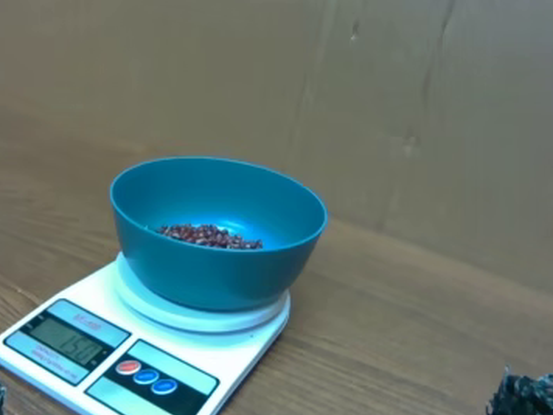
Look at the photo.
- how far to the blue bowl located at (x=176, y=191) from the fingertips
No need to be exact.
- approximately 371 mm
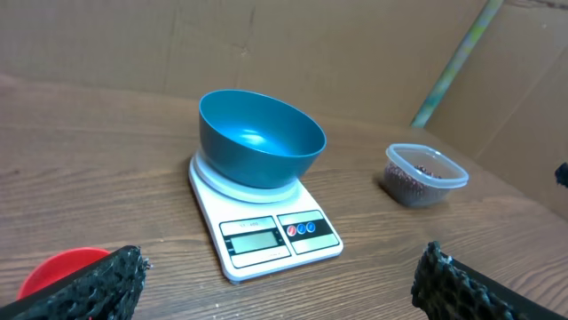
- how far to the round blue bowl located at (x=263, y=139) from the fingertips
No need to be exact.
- approximately 359 mm
